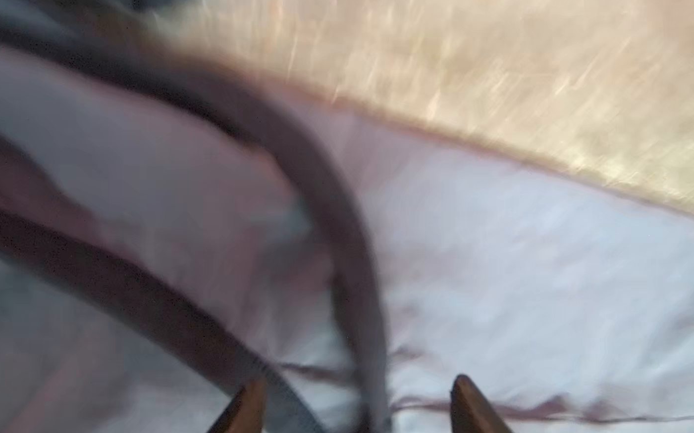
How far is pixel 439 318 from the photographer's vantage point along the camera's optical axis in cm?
15.5

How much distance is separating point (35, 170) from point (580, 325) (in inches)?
9.72

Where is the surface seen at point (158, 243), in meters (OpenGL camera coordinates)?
(-0.065, -0.008, -0.118)

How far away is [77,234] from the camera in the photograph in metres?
0.11

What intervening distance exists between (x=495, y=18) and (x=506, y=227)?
103 mm

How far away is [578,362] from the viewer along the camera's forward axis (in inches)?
7.00

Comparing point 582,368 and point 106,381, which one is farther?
point 582,368

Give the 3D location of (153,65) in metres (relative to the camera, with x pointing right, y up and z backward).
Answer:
(-0.067, 0.049, -0.116)

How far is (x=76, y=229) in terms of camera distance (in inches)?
4.36

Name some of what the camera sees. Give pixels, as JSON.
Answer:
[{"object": "dark strap", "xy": [339, 229]}]

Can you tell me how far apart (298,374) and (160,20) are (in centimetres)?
13.3

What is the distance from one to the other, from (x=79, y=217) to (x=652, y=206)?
0.30 metres

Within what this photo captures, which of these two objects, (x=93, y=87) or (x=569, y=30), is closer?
(x=93, y=87)

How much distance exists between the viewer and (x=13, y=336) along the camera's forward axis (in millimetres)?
105

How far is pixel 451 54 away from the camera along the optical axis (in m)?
0.16

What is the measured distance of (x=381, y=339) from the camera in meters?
0.14

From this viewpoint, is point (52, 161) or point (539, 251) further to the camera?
point (539, 251)

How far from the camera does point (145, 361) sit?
0.12 m
